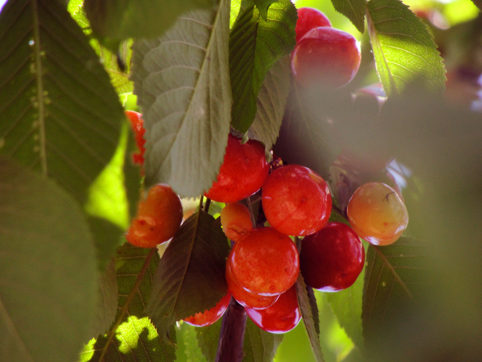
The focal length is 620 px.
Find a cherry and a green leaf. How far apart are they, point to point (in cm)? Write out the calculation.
Cherry: pixel (325, 58), depth ≈ 19.5 cm
Green leaf: pixel (189, 272), depth ≈ 18.4 cm
Offset in the image plane ≈ 7.8 cm
Depth offset = 19.5 − 18.4 = 1.1 cm
Total distance = √(offset in the image plane² + depth offset²) = √(7.8² + 1.1²) = 7.9 cm
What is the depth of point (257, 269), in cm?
17.2
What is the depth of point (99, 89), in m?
0.12
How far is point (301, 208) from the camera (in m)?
0.17
